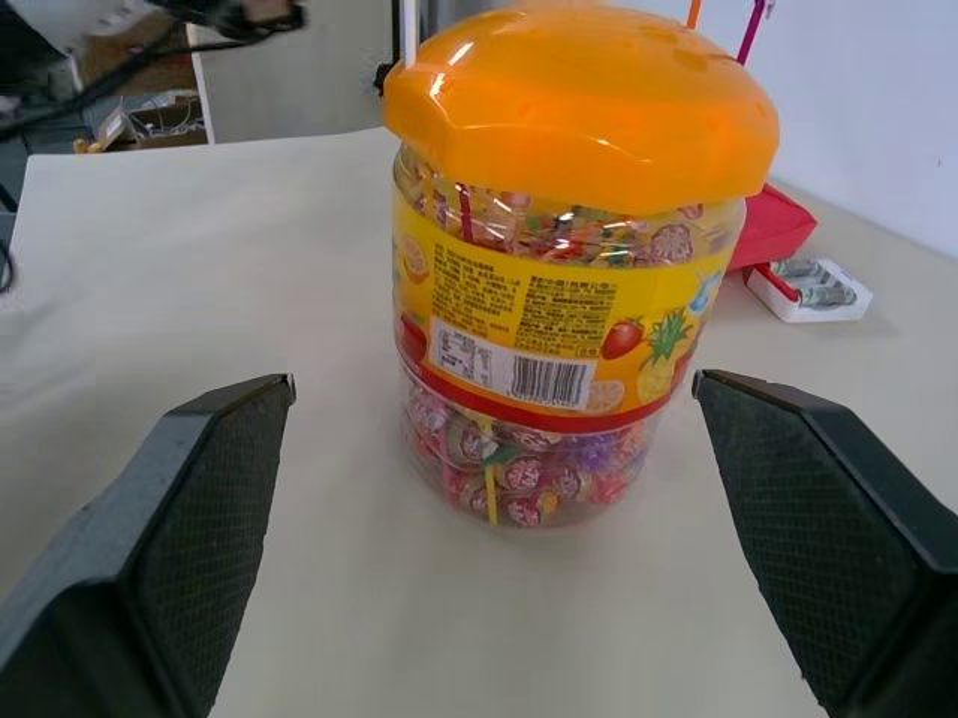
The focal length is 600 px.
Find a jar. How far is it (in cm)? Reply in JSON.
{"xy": [584, 150], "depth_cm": 17.5}
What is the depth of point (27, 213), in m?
0.509
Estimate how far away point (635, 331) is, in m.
0.217
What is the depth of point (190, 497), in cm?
6.4
